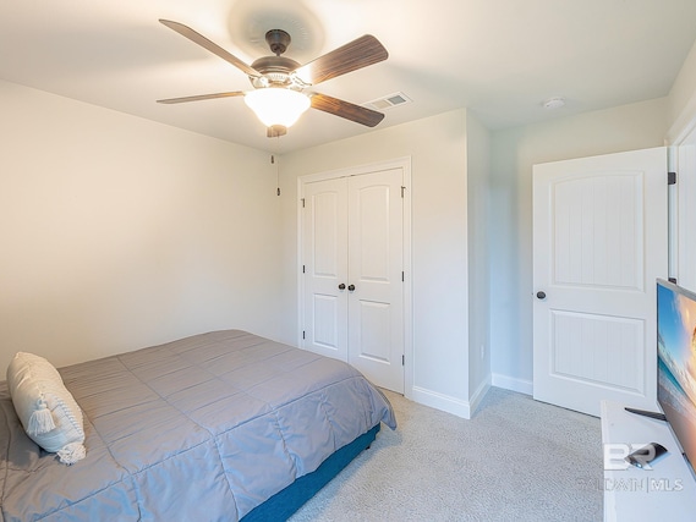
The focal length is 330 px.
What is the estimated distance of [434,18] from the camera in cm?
158

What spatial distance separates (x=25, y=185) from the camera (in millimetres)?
2107

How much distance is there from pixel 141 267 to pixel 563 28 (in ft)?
10.4

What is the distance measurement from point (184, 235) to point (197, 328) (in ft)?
2.87

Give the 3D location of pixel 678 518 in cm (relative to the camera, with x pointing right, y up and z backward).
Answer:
(90, -71, -97)

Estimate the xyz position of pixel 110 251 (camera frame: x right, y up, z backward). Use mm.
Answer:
(-1847, 76, -2506)

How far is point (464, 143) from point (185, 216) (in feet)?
8.02

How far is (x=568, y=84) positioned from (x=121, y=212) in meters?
3.34

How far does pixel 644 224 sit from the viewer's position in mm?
2470

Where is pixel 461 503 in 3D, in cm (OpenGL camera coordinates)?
(59, -127, -179)

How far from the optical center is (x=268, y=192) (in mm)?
3730

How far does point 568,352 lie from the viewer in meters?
2.79

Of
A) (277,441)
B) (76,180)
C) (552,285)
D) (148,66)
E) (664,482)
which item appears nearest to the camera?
(664,482)

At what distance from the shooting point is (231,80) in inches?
80.3

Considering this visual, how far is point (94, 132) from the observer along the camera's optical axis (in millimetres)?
2401

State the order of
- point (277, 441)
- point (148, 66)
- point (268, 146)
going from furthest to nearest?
point (268, 146) > point (148, 66) > point (277, 441)

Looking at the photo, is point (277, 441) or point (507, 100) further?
point (507, 100)

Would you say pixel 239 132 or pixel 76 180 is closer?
pixel 76 180

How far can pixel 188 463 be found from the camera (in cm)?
123

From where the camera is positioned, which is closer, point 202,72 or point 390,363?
point 202,72

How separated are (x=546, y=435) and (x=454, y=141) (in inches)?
88.2

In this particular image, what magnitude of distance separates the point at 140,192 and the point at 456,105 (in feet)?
8.53

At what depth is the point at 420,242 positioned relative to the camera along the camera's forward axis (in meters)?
2.87
